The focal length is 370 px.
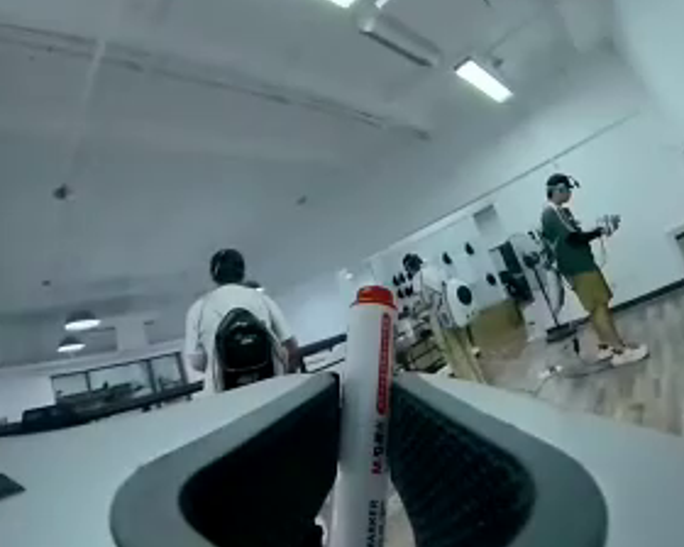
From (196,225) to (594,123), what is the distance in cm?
544.7

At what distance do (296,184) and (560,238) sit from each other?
367.9 centimetres

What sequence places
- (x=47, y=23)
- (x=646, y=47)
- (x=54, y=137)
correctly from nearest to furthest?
(x=47, y=23), (x=646, y=47), (x=54, y=137)

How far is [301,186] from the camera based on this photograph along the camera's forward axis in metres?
5.328

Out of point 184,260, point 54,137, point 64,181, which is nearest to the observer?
point 54,137

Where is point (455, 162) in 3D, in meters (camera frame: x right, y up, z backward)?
(1.655, 1.580, -5.011)

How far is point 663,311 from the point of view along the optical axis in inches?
118.47

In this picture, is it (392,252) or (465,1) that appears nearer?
(465,1)

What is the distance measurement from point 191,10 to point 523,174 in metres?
4.229

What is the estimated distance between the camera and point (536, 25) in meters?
2.892

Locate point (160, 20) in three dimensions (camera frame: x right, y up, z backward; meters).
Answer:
(-1.368, 1.761, -2.127)

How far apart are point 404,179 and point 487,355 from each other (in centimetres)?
292.4

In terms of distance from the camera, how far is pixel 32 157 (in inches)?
111.97

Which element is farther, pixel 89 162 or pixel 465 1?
pixel 89 162

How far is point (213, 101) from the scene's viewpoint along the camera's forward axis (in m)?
3.147

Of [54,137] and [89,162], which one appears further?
[89,162]

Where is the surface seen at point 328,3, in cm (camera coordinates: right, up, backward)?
(-13.4, 209.1, -238.8)

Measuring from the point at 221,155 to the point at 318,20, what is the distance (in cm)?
207.5

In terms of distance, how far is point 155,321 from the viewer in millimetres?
5658

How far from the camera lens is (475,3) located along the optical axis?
2.486 m

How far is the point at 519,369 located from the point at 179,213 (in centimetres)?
451.8

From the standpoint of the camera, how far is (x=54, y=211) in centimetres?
361.9

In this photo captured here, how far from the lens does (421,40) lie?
91.09 inches
